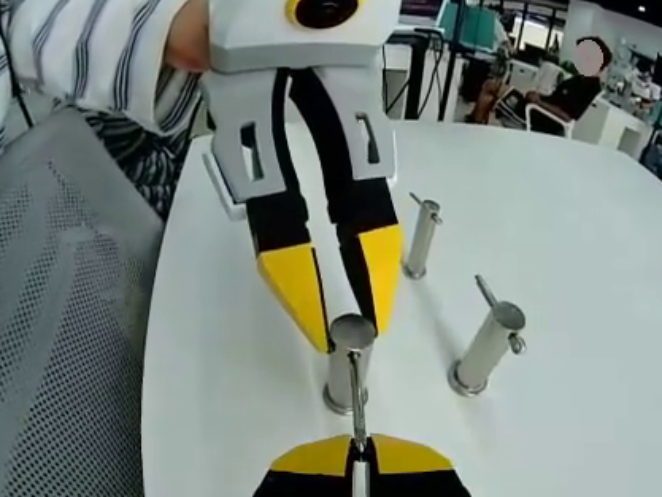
Q1. camera to point [480, 448] distance pls
A1. 0.149 m

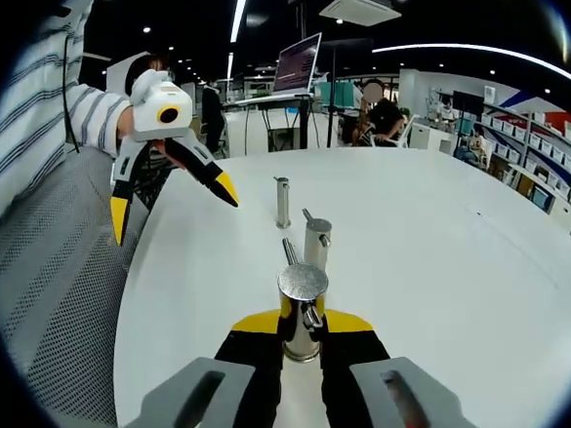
Q2. camera to point [390, 155] distance pls
A2. 0.599 m

